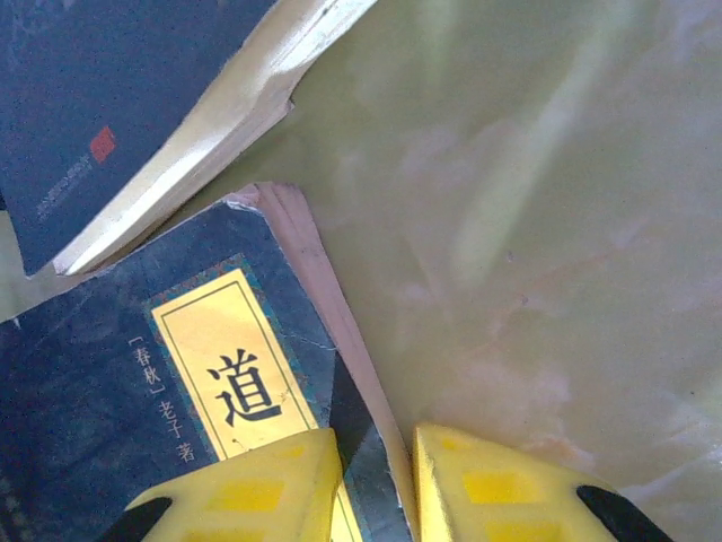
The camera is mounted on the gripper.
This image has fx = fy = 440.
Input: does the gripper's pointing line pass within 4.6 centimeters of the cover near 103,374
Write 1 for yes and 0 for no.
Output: 0
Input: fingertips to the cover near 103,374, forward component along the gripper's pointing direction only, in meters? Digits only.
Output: 0.018
